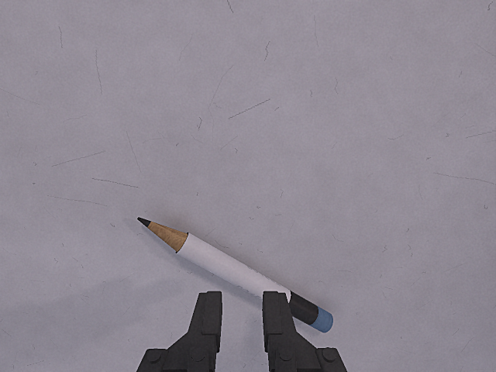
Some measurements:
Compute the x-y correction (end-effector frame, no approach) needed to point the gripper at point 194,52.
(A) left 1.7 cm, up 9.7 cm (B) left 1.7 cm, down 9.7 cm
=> (A) left 1.7 cm, up 9.7 cm
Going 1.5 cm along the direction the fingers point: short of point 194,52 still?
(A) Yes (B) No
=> (A) Yes
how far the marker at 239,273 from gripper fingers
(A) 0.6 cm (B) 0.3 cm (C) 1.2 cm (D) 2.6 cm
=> (D) 2.6 cm
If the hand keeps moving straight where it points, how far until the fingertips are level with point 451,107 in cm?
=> 2.8 cm
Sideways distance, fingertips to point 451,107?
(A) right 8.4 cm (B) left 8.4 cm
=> (A) right 8.4 cm
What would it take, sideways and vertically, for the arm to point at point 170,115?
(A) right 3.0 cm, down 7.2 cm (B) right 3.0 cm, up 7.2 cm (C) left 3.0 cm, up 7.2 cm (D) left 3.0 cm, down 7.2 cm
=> (C) left 3.0 cm, up 7.2 cm
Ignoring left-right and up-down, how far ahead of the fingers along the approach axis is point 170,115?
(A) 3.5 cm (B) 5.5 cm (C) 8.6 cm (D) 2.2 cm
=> (A) 3.5 cm
